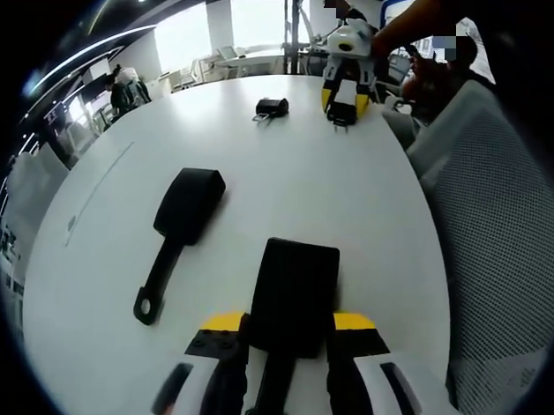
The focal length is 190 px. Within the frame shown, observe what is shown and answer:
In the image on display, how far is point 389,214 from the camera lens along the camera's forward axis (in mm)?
164

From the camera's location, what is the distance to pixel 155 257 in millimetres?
151

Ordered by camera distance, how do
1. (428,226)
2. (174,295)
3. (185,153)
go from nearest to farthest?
1. (174,295)
2. (428,226)
3. (185,153)

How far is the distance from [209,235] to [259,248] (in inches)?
1.96

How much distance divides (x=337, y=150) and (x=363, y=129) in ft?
0.307

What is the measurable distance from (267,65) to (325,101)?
2505 millimetres

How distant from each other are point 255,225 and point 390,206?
0.138 m

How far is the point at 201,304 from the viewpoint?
0.408ft

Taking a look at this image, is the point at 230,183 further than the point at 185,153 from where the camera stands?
No

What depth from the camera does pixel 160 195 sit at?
0.671 feet

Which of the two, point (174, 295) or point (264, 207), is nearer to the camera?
point (174, 295)

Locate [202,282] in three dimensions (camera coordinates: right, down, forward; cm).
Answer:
(-6.2, 6.0, 13.6)

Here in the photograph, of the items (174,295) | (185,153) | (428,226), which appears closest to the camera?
(174,295)

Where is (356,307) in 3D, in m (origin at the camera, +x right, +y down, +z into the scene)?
(0.059, 0.073, 0.115)

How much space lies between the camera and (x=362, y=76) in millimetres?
252

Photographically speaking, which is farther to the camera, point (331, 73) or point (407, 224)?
point (331, 73)

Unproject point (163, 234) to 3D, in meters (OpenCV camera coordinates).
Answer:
(-0.106, 0.023, 0.150)

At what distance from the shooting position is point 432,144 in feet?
0.609

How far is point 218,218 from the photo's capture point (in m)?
0.175

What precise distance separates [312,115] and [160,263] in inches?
12.40

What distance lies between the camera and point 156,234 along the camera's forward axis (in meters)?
0.168

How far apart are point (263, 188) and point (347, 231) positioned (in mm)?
94

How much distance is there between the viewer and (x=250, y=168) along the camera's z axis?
0.216m
